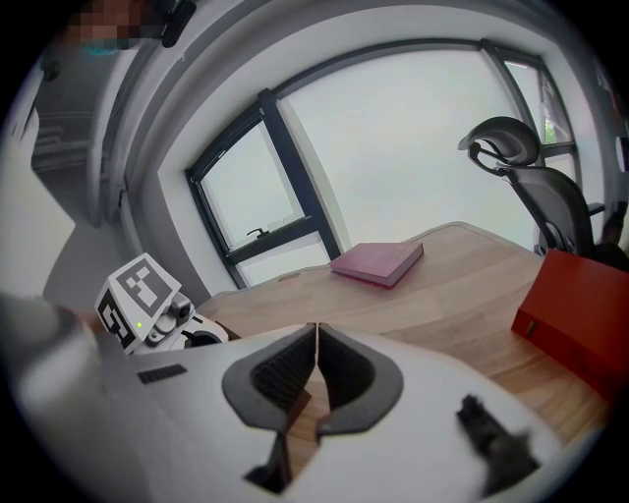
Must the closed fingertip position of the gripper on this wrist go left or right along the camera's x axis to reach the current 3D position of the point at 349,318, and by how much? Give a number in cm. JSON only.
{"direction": "right", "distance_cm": 6.7}

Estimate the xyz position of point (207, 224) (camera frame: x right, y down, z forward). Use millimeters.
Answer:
(-921, -223, 1072)

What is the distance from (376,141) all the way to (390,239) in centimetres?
58.0

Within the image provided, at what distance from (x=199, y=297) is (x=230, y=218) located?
0.729 meters

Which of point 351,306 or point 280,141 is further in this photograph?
point 280,141

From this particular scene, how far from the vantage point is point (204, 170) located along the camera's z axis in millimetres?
940

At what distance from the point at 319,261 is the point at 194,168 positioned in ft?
4.390

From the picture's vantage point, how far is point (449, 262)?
25.9 cm

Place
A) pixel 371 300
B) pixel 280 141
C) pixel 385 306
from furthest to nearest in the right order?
pixel 280 141 → pixel 371 300 → pixel 385 306

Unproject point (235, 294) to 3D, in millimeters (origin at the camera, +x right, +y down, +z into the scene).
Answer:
(-445, 235, 727)

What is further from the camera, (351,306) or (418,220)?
(418,220)

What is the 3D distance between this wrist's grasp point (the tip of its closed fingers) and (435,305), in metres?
0.218

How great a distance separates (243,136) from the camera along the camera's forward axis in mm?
790

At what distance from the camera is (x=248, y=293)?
0.655 metres

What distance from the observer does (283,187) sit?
910 mm

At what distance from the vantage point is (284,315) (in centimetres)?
35.6

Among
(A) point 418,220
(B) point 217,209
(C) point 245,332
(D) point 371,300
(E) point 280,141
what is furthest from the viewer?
(B) point 217,209

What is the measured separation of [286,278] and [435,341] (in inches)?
22.20

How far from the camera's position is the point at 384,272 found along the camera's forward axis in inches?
11.55

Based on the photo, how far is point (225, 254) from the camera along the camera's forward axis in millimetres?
1158

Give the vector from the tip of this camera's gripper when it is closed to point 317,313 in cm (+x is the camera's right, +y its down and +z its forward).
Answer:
(0.8, 8.6, 20.6)

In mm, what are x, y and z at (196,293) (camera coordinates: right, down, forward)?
(-1038, 363, 1035)

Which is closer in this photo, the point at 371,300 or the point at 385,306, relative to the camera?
the point at 385,306

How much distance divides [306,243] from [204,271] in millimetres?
814

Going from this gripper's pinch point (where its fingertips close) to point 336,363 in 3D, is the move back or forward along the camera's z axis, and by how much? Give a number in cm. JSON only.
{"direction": "back", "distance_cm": 2.9}

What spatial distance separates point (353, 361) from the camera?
0.214 feet

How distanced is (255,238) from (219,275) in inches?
17.20
